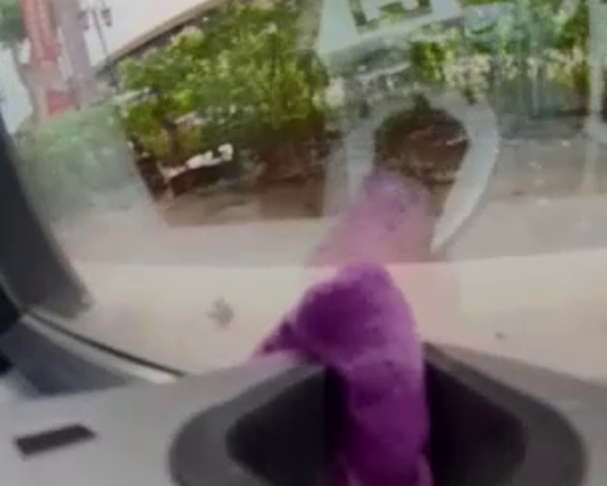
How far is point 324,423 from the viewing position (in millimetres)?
98

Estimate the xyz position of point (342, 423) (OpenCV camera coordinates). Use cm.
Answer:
(1.0, 6.0, 9.2)

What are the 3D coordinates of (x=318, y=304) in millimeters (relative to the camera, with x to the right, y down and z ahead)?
(5, 20, 98)

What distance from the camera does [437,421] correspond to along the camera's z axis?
0.09 meters

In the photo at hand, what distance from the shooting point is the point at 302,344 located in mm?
103

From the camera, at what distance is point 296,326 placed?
4.11 inches

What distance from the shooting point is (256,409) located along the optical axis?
0.236 feet

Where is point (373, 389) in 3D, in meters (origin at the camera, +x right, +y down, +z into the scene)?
(0.019, 0.045, 0.085)

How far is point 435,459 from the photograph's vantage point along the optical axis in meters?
0.09

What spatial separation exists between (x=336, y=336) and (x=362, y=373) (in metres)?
0.01

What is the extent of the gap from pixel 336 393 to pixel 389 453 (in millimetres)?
26

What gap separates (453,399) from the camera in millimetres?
76

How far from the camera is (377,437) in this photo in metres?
0.09

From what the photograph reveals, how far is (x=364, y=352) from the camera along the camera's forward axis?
8.7 centimetres
